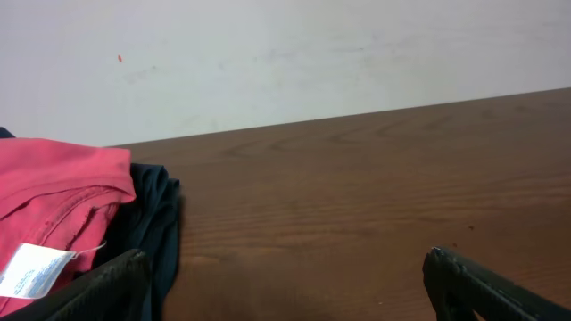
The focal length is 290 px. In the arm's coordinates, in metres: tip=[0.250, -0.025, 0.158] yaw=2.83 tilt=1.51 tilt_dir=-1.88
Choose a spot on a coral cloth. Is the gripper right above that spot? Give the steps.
Coral cloth: pixel (66, 182)
Spot straight below the gripper: below the picture
Offset right in the picture ≈ -0.188 m
Offset up in the picture ≈ 0.133 m
Picture right, in the arm's axes = (cos(yaw), sin(yaw)) = (cos(2.83), sin(2.83)) = (-0.952, 0.307)
Picture up, in the arm's axes = (-sin(yaw), cos(yaw)) = (-0.307, -0.952)
Move = offset right · picture right + offset up · picture up = -0.188 · (-0.952, 0.307) + 0.133 · (-0.307, -0.952) = (0.138, -0.184) m
Goal = tip + move = (0.250, -0.025) + (0.138, -0.184) = (0.388, -0.209) m
Length of the move = √(0.138² + (-0.184)²) = 0.230 m
Lined up (within 0.02 m)? 0.230 ≥ 0.02, so no
